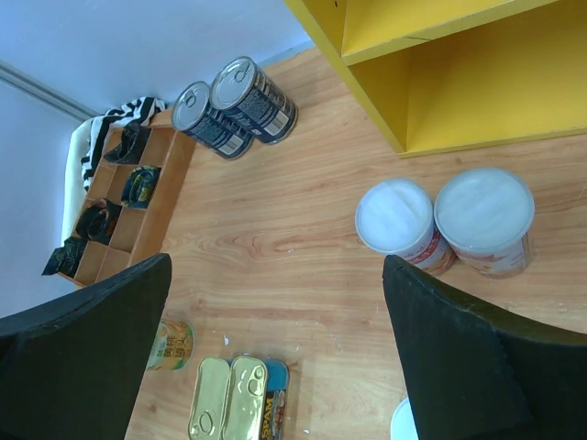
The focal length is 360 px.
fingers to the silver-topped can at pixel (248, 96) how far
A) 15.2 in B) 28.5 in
A)
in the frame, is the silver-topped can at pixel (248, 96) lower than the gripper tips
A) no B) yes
A)
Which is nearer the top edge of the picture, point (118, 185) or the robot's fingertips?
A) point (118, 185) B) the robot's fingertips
A)
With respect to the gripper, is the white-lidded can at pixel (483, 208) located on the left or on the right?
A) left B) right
B)
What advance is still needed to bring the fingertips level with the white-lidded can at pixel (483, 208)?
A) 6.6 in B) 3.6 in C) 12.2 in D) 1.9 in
B)
